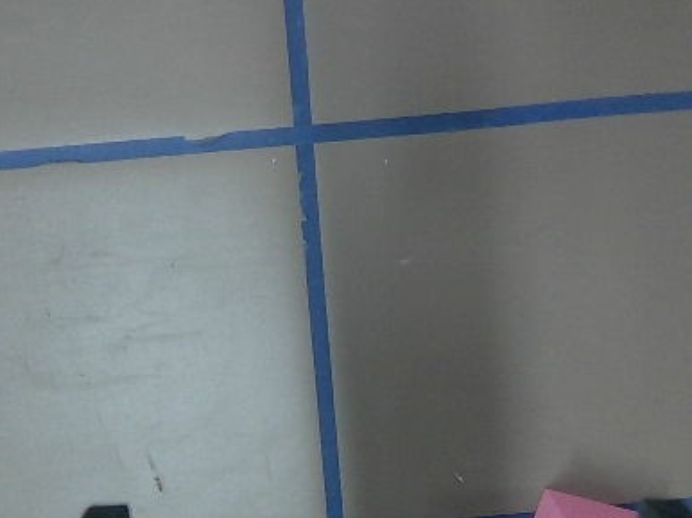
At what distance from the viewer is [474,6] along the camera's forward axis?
44.8 centimetres

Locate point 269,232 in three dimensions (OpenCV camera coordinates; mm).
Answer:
(-42, -15, 460)

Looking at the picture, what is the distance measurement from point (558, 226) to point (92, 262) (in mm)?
257

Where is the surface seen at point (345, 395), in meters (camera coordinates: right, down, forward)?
(-0.001, 0.078, 0.477)

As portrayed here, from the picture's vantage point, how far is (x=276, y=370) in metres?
0.47

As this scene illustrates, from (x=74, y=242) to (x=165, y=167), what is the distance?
6.5 centimetres

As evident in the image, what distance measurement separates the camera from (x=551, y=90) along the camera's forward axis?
1.497 ft

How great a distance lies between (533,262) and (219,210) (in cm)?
17.6

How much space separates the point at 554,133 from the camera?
18.10 inches

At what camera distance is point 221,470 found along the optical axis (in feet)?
1.57

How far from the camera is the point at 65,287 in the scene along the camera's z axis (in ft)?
1.51

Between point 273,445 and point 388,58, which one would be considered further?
point 273,445

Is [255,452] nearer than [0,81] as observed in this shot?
No

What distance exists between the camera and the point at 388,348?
473mm

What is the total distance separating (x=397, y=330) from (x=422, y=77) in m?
0.14

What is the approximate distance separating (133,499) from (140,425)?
0.05 metres

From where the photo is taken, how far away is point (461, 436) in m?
0.48

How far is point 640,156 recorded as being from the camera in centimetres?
46.4

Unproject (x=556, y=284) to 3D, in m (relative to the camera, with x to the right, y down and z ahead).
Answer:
(0.118, 0.014, 0.472)

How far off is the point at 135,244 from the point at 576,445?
278 mm
